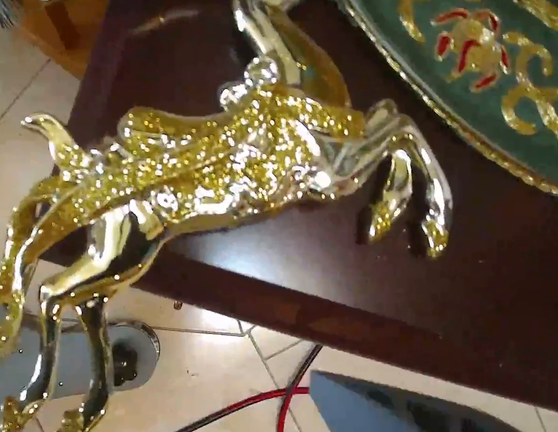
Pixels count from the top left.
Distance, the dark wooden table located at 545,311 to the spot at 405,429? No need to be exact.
approx. 86 mm

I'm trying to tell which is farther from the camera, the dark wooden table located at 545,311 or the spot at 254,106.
the dark wooden table located at 545,311

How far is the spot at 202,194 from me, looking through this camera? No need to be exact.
approx. 116 mm

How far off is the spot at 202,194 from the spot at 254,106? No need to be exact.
approx. 26 mm

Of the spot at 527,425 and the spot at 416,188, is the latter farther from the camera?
no

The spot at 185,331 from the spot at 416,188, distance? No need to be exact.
approx. 706 mm

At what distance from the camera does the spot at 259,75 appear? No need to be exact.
approx. 125 mm

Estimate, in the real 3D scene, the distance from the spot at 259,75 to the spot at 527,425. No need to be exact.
approx. 978 mm

